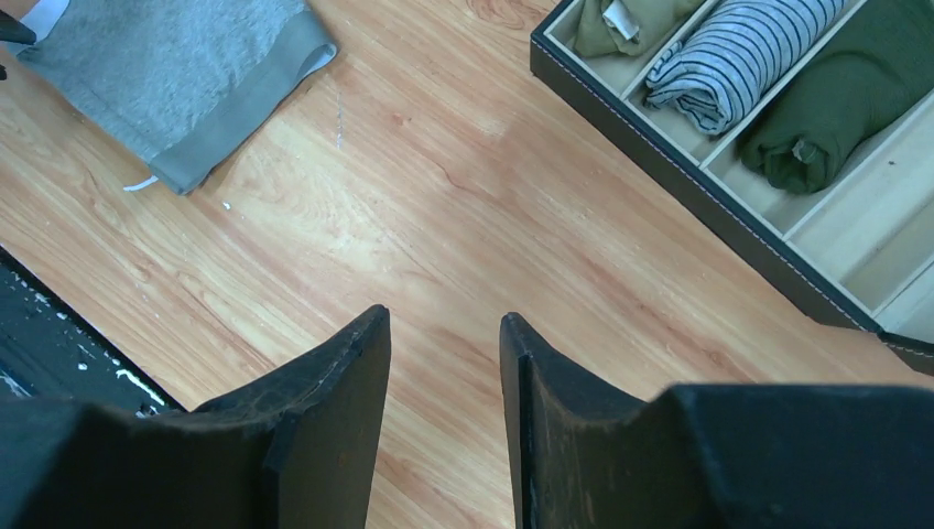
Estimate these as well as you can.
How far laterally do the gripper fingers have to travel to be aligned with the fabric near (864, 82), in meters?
right: 0.217 meters
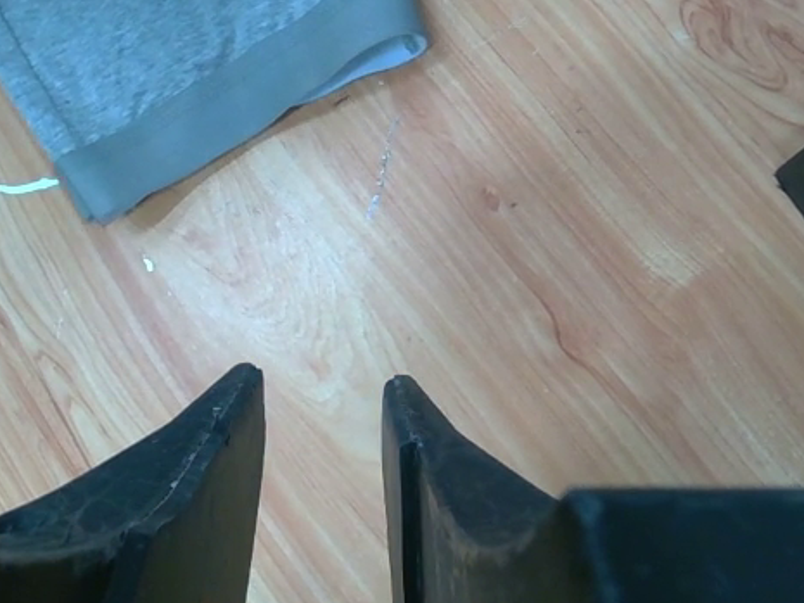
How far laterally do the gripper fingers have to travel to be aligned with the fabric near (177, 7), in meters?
left: 0.065 meters
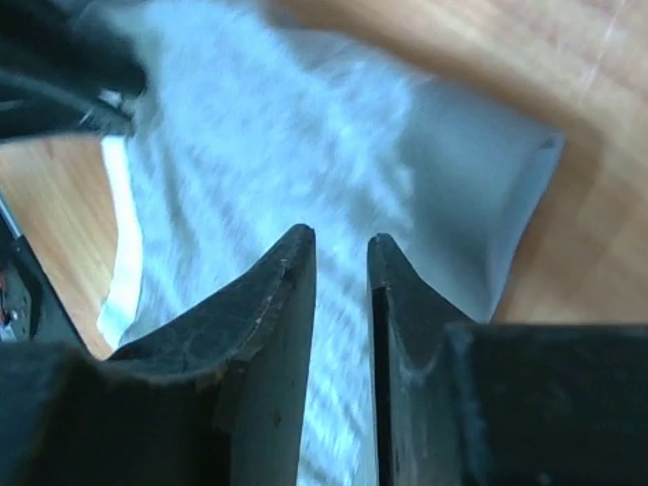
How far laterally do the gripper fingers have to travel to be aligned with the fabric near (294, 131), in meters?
left: 0.016 meters
